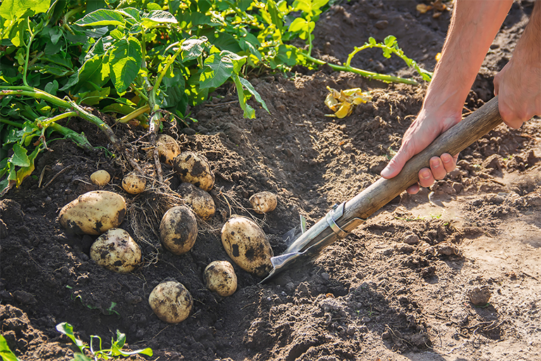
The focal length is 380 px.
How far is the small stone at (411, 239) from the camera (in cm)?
247.9
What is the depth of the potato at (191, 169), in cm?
237.3
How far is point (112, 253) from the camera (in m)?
1.94
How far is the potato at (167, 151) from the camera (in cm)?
243.0
